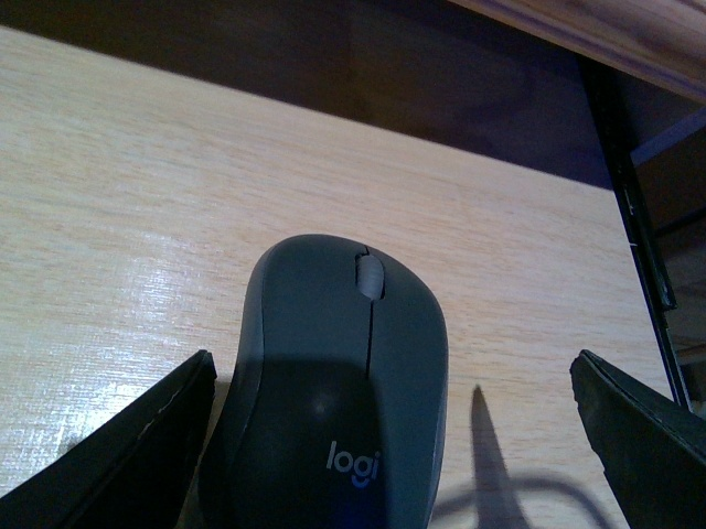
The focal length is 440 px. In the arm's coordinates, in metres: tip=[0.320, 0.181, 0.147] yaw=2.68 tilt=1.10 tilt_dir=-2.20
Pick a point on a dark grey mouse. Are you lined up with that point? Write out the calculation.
Dark grey mouse: at (332, 376)
Where the gripper would land if lowered vertically: (387, 368)
Offset right in the picture ≈ -0.014 m
Offset up in the picture ≈ -0.005 m
Picture right, in the arm's axes = (cos(yaw), sin(yaw)) = (cos(2.68), sin(2.68)) = (-0.895, 0.445)
Picture up, in the arm's axes = (-sin(yaw), cos(yaw)) = (-0.445, -0.895)
Move = offset right * picture right + offset up * picture up = -0.014 * (-0.895, 0.445) + (-0.005) * (-0.445, -0.895) = (0.015, -0.002) m
Goal = tip + move = (0.320, 0.181) + (0.015, -0.002) = (0.335, 0.179) m
Length of the move = sqrt(0.015^2 + (-0.002)^2) = 0.015 m
Lined up (within 0.02 m)? 0.015 < 0.02, so yes
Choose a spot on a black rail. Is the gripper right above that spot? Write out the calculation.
Black rail: at (634, 211)
Where the gripper would land if lowered vertically: (387, 368)
Offset right in the picture ≈ 0.146 m
Offset up in the picture ≈ 0.105 m
Picture right, in the arm's axes = (cos(yaw), sin(yaw)) = (cos(2.68), sin(2.68)) = (-0.895, 0.445)
Picture up, in the arm's axes = (-sin(yaw), cos(yaw)) = (-0.445, -0.895)
Move = offset right * picture right + offset up * picture up = 0.146 * (-0.895, 0.445) + 0.105 * (-0.445, -0.895) = (-0.177, -0.029) m
Goal = tip + move = (0.320, 0.181) + (-0.177, -0.029) = (0.143, 0.152) m
Length of the move = sqrt((-0.177)^2 + (-0.029)^2) = 0.179 m
Lined up (within 0.02 m)? 0.179 >= 0.02, so no
